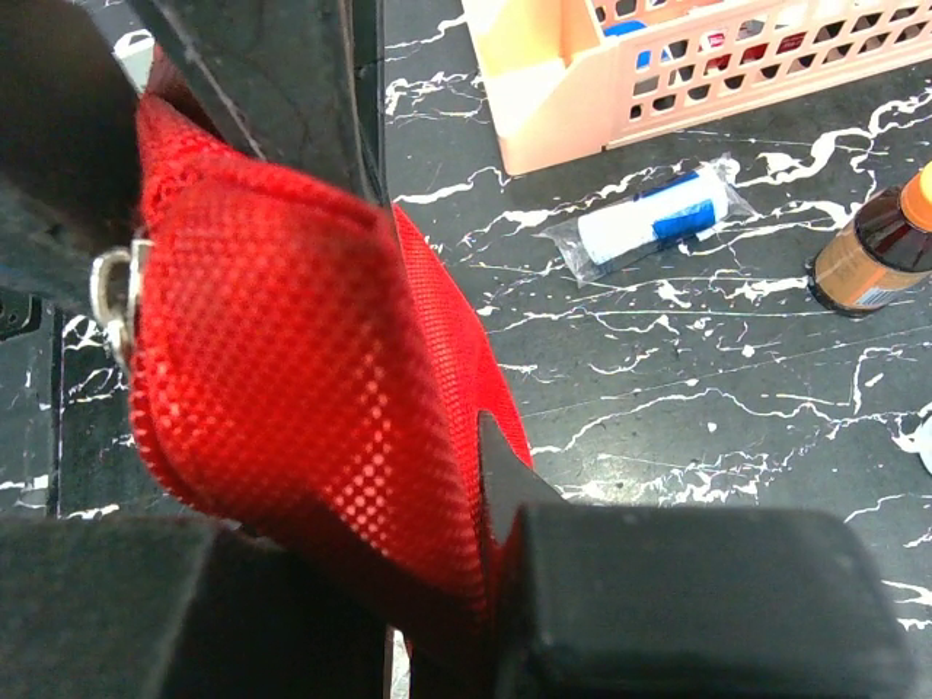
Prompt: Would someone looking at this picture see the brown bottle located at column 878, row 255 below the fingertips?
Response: no

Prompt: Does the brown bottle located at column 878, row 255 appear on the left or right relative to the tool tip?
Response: right

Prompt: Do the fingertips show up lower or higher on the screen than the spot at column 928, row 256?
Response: lower

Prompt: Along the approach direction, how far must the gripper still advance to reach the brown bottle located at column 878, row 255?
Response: 12 cm

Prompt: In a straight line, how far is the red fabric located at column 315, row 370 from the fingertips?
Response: 10 cm

